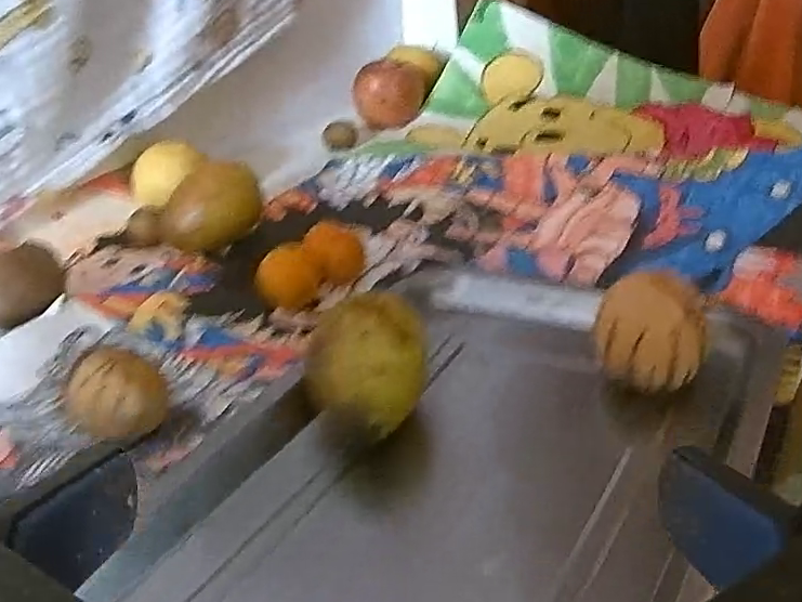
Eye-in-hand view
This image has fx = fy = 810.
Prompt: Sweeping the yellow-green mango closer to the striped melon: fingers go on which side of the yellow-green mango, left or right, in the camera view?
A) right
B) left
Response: B

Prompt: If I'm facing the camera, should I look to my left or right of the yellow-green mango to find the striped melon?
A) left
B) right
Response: A

